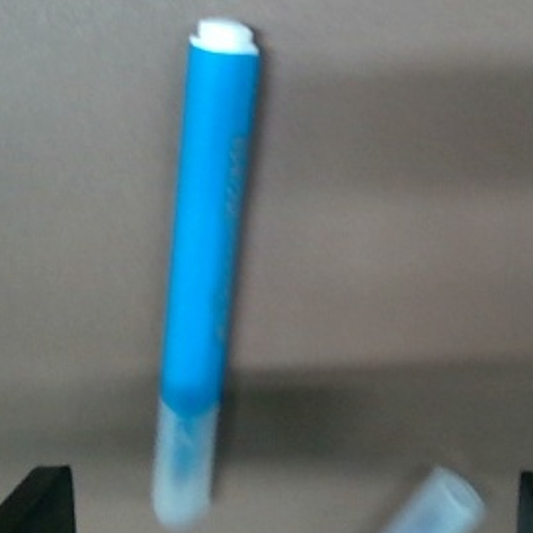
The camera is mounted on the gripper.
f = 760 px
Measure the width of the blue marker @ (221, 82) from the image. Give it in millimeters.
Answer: 15
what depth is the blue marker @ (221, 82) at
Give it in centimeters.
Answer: 17.1
